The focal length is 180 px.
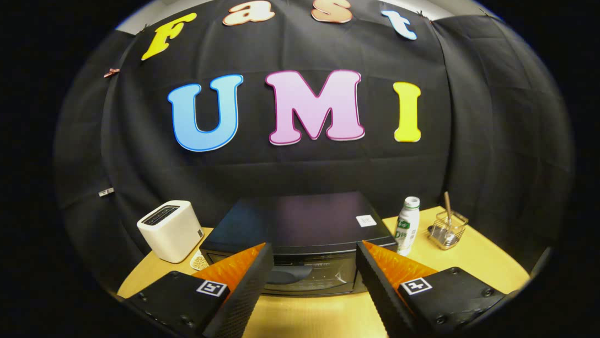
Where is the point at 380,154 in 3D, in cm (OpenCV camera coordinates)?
(32.6, -6.9, 68.4)

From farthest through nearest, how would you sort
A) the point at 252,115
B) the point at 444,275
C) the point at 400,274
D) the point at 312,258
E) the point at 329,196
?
the point at 252,115, the point at 329,196, the point at 312,258, the point at 400,274, the point at 444,275

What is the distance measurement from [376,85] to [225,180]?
0.724 m

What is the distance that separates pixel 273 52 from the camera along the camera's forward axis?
53.5 centimetres

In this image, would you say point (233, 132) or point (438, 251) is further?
point (233, 132)

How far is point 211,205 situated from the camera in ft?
2.119

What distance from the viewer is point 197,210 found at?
25.28 inches

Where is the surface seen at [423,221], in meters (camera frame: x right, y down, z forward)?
(0.450, 0.225, 0.525)

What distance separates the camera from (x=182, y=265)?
357 millimetres

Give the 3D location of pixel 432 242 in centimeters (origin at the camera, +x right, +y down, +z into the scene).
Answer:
(39.7, 26.2, 39.9)

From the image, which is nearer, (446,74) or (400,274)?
(400,274)

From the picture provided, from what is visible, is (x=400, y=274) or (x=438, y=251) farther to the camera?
(x=438, y=251)

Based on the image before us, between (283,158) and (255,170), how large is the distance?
110mm

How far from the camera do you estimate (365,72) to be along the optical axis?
0.592 meters

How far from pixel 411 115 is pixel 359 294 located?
79.0 cm

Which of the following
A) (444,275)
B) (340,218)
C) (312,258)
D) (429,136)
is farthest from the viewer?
(429,136)

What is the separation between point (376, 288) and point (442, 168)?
39.35 inches

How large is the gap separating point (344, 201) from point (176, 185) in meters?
0.636

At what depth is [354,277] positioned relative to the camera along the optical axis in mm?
252

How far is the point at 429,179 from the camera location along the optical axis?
75.9 centimetres

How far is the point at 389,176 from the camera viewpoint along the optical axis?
0.715m

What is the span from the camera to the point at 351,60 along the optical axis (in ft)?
1.882

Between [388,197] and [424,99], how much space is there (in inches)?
22.48
